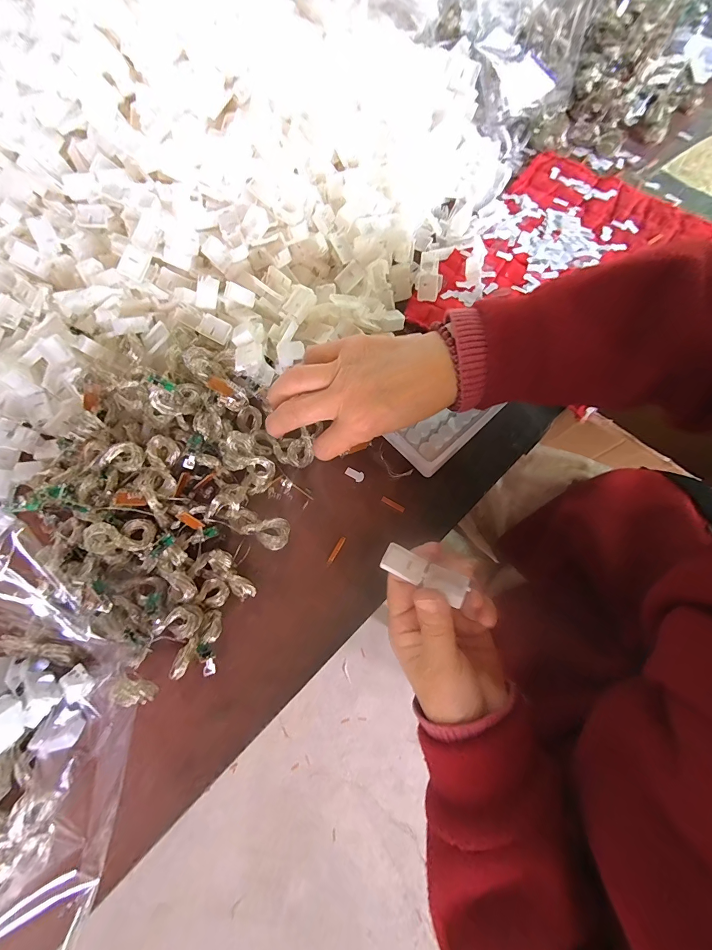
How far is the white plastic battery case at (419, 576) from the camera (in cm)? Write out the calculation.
Opposite edges: (384, 553), (466, 596)
Physical span ≈ 6.0 cm
Apparent span = √((466 - 384)² + (596 - 553)²) = 93 px
Focal length ≈ 370 px
Depth = focal length × physical span / apparent span = 370 × 6.0 / 93 = 23.9 cm
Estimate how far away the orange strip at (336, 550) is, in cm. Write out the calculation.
Opposite edges: (344, 537), (328, 564)
Physical span ≈ 2.7 cm
Apparent span = √((344 - 328)² + (564 - 537)²) = 31 px
Depth = focal length × physical span / apparent span = 370 × 2.7 / 31 = 32.2 cm
